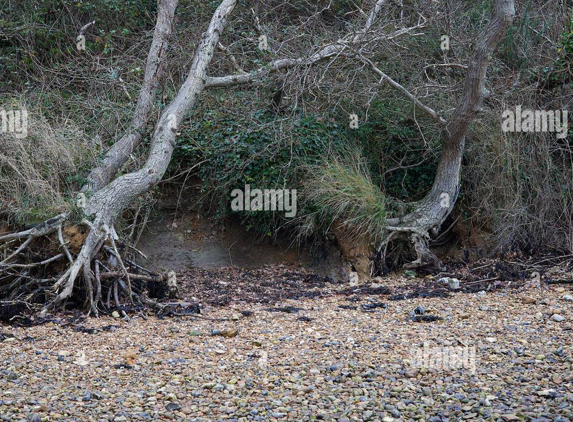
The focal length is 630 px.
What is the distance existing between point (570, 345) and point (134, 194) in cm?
423

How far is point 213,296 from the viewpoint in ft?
21.0

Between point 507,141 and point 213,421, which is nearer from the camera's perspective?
point 213,421

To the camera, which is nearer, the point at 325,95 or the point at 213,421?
the point at 213,421

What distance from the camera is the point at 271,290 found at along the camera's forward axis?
6711 mm

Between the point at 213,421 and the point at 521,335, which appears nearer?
the point at 213,421

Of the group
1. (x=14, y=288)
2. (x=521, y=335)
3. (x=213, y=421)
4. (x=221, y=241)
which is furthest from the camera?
(x=221, y=241)

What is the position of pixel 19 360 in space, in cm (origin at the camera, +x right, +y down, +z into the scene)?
(-181, 101, 420)

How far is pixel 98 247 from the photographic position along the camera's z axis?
5700mm

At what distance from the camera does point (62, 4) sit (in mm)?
10337

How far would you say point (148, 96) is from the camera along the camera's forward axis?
7957 millimetres

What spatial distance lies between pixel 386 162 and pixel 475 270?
6.43ft

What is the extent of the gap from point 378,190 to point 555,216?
215 cm

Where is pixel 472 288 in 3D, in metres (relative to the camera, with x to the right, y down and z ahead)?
(1.84, 0.78, 6.34)

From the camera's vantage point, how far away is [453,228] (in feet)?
26.1

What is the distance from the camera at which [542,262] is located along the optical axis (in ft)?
23.4

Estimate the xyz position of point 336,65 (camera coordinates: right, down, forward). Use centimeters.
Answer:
(62, -178, 788)

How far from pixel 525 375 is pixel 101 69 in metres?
7.50

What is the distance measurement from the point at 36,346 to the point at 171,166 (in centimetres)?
391

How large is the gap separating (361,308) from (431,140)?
2950 millimetres

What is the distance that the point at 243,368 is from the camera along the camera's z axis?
4.00 meters

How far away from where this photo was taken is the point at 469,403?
132 inches

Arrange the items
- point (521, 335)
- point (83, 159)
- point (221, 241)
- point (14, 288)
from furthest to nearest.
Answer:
point (221, 241), point (83, 159), point (14, 288), point (521, 335)
